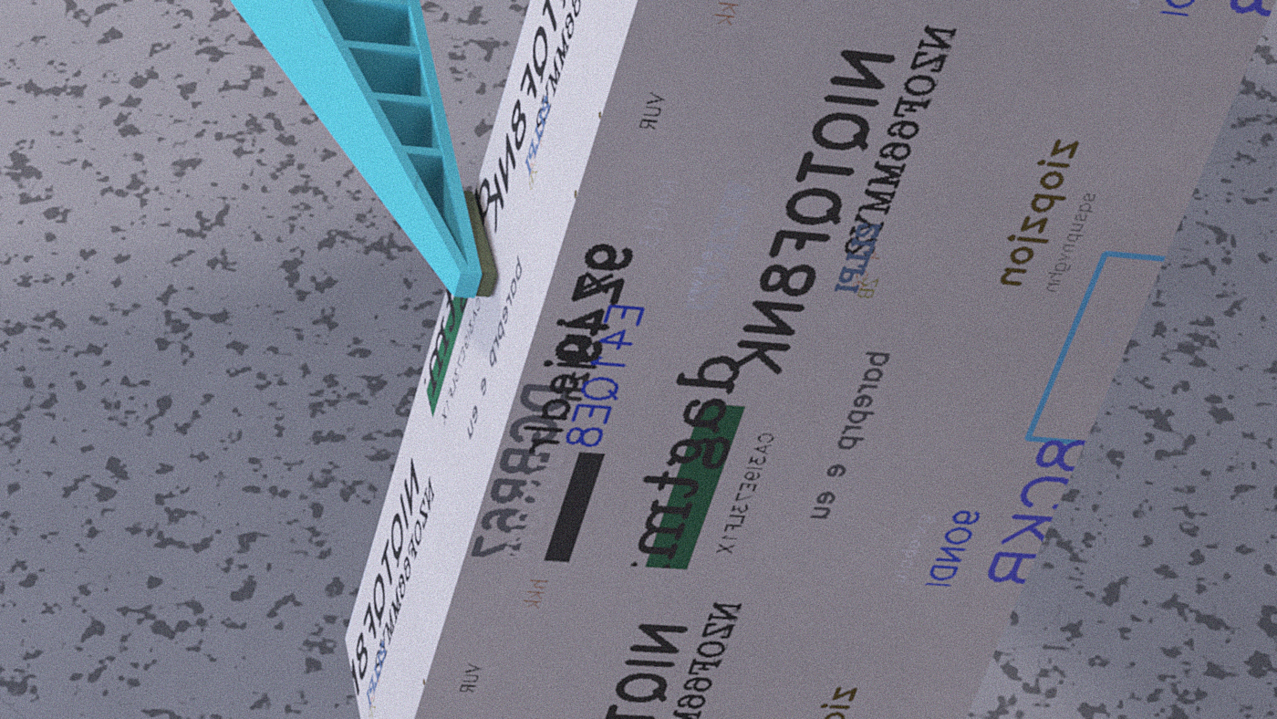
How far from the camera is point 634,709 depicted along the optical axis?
21.67 inches

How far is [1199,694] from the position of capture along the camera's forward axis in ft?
2.35

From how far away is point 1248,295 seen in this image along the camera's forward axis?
78.7cm

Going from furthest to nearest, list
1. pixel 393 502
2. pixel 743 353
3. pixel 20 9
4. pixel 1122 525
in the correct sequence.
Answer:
pixel 20 9
pixel 1122 525
pixel 393 502
pixel 743 353

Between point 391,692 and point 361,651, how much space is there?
0.066 ft

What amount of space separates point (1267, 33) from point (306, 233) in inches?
8.65

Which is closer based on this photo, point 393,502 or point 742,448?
point 742,448

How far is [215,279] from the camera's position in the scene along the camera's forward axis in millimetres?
790

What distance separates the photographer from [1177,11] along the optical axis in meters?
0.49

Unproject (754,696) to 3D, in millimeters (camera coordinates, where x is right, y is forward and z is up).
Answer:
(17, 554, -49)

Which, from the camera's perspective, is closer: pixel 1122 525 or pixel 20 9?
pixel 1122 525

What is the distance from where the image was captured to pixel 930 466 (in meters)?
0.53

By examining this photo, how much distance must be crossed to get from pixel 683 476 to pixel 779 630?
0.04 m

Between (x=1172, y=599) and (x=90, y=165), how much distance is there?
0.25m

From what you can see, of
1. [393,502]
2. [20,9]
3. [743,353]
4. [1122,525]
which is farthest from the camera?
[20,9]

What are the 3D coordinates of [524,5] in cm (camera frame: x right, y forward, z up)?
(-2.6, 84.7, 7.9)

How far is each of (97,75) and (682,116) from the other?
1.223ft

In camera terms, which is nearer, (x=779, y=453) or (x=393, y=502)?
(x=779, y=453)

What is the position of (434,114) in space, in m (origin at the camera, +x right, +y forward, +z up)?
(-0.029, 0.538, 0.035)

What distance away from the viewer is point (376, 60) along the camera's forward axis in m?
0.55

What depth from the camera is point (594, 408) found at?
0.51 metres

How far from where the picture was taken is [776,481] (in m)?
0.53

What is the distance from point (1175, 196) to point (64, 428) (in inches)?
12.54
